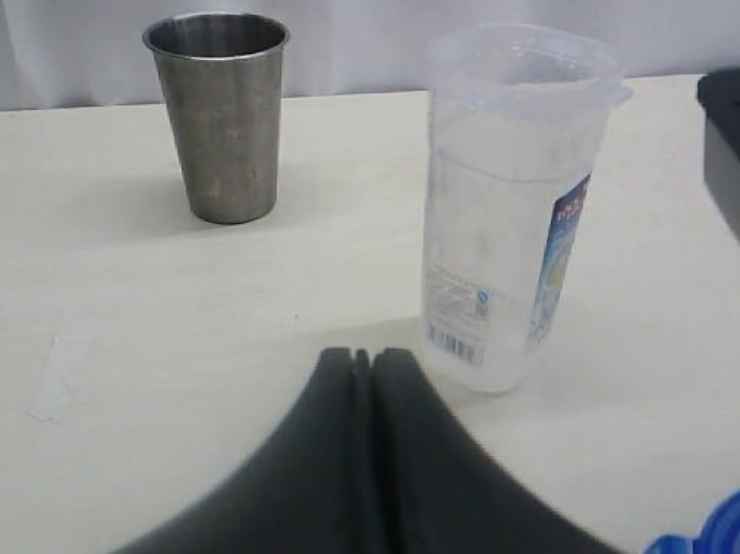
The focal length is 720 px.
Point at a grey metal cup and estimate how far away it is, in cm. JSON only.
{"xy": [220, 62], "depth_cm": 42.6}
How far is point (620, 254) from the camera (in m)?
0.49
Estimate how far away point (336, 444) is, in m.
0.08
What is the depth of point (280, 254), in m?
0.48
